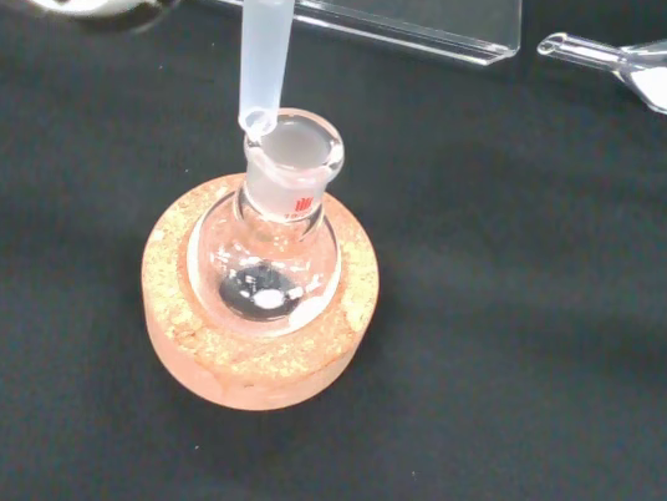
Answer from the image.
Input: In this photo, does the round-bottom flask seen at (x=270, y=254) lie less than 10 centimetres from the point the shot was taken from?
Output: No.
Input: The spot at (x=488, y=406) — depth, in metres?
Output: 0.272 metres.
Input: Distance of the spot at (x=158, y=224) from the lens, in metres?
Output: 0.252 metres.
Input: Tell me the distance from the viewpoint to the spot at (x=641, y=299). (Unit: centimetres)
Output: 30.8 centimetres.
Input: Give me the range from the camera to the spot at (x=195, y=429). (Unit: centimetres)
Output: 24.9 centimetres.
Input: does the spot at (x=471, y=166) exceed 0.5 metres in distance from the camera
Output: No.
